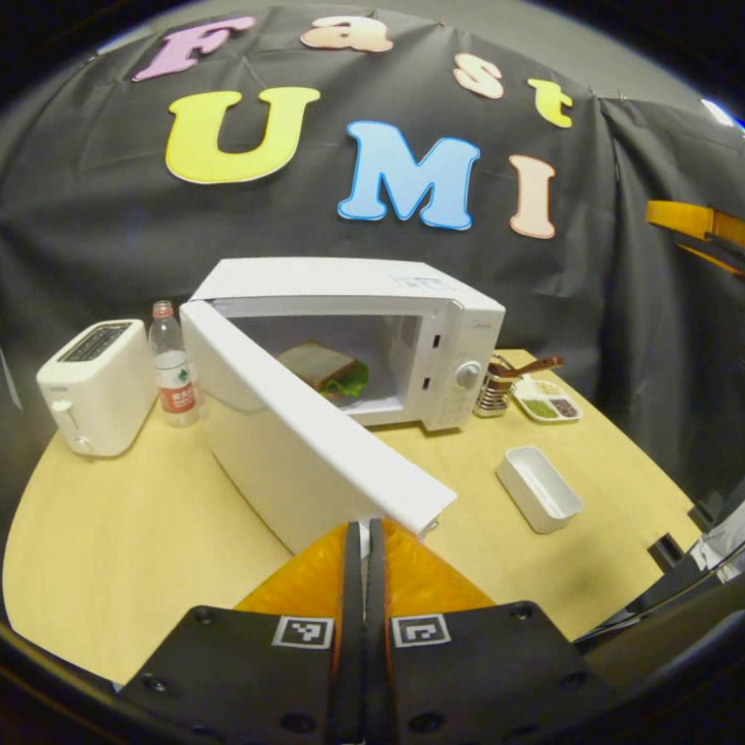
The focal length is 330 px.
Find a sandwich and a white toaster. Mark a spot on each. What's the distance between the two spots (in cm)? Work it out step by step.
Sandwich: at (333, 374), depth ≈ 59.7 cm
White toaster: at (94, 379), depth ≈ 36.3 cm
Offset across the image ≈ 33.3 cm
Depth offset = 59.7 − 36.3 = 23.4 cm
Straight-line distance = √(offset across the image² + depth offset²) = √(33.3² + 23.4²) = 40.7 cm
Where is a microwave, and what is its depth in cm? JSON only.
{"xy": [388, 311], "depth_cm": 44.8}
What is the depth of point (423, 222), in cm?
75.0
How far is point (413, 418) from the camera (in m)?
0.596
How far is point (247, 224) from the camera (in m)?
0.628
